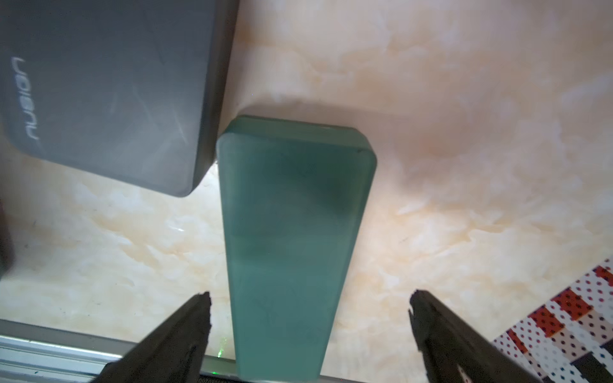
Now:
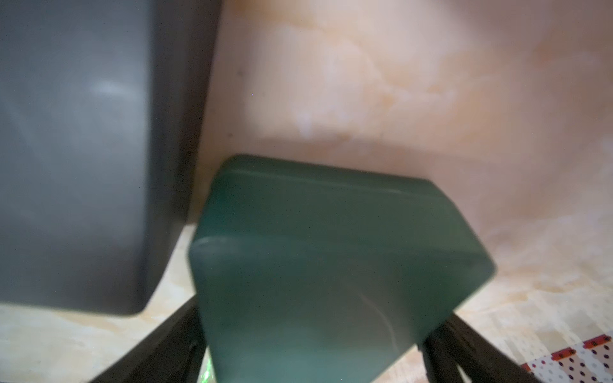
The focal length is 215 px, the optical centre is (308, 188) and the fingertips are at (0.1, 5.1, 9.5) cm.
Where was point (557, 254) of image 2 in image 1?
[472, 190]
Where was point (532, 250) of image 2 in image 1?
[450, 186]
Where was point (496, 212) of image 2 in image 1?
[408, 152]
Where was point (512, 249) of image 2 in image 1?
[433, 184]
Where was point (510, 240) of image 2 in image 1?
[428, 175]
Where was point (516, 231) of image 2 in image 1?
[430, 169]
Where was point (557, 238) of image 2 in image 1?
[465, 175]
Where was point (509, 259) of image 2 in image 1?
[436, 194]
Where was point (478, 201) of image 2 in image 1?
[392, 144]
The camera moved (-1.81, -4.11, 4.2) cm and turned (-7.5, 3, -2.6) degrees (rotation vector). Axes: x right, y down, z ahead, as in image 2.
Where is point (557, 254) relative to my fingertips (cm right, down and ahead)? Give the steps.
Same point in image 1: (472, 190)
Lens distortion: small
Corrected for the turn = (472, 190) rotated by (7.5, -3, 2.6) degrees = (456, 169)
Shift in x = 456 - 557 = -101 px
Pixels from centre = 456 - 308 = 148 px
Depth = (focal length * move right - pixels from centre * move ahead) / shift = (215 * (-1.81) - 148 * 4.2) / (-101) = (-389.15 - 621.6) / (-101) = -1010.75 / (-101) = 10.0 cm
Right of the camera: about 11.6 cm
Down from the camera: about 2.9 cm
From the fingertips = (right, down, depth) - fingertips = (11.6, 2.9, 10.0) - (0.1, 5.1, 9.5) = (11.5, -2.2, 0.5) cm
Would the fingertips close on that exact spot? no
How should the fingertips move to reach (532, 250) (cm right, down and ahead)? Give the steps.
Same point in image 1: (450, 186)
Lens distortion: small
Corrected for the turn = (450, 186) rotated by (7.5, -3, 2.6) degrees = (436, 164)
Shift in x = 436 - 532 = -96 px
Pixels from centre = 436 - 308 = 128 px
Depth = (focal length * move right - pixels from centre * move ahead) / shift = (215 * (-1.81) - 128 * 4.2) / (-96) = (-389.15 - 537.6) / (-96) = -926.75 / (-96) = 9.7 cm
Right of the camera: about 10.1 cm
Down from the camera: about 2.6 cm
From the fingertips = (right, down, depth) - fingertips = (10.1, 2.6, 9.7) - (0.1, 5.1, 9.5) = (10.0, -2.5, 0.2) cm
Would the fingertips close on that exact spot? no
